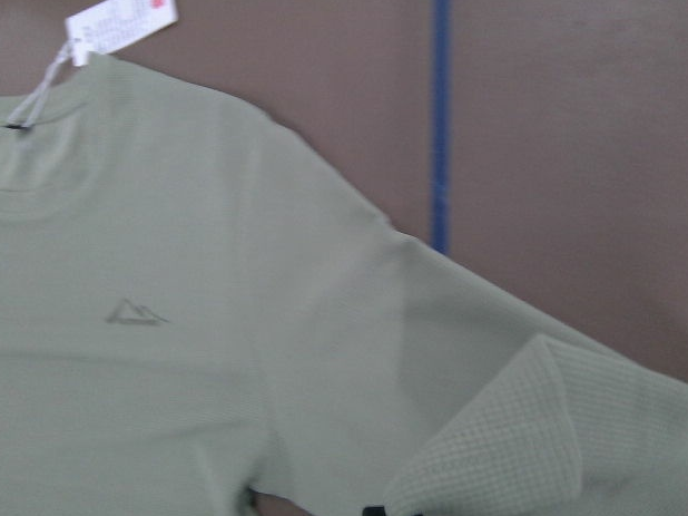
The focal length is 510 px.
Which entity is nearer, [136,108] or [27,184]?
[136,108]

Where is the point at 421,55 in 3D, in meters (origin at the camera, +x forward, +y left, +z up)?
(0.322, -0.048, 0.127)

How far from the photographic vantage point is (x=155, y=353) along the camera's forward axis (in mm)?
383

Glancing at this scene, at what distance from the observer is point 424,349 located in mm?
313

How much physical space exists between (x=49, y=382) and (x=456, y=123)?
375mm

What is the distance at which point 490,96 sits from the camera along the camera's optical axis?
0.306 metres

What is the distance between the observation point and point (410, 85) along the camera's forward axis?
324 millimetres

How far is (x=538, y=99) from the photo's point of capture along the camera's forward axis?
0.295 metres

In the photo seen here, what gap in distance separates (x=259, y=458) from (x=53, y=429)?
0.190m

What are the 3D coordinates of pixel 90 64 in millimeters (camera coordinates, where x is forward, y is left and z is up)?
(422, 207, 158)

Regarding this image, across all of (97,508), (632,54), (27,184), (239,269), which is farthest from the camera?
(27,184)

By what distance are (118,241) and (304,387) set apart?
190mm

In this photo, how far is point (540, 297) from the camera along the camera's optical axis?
0.956ft

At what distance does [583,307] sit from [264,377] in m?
0.205

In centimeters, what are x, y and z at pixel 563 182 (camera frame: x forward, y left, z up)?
(28.9, -12.4, 4.3)

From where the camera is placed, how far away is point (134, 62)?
1.331 ft

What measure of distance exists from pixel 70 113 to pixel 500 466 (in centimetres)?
42.2

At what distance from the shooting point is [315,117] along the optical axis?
1.139 feet

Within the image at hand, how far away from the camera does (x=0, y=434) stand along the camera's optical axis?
439 mm

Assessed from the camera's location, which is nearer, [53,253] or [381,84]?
[381,84]

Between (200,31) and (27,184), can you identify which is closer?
(200,31)

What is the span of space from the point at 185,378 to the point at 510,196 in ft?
0.835

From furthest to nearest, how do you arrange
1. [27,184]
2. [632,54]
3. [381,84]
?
[27,184]
[381,84]
[632,54]
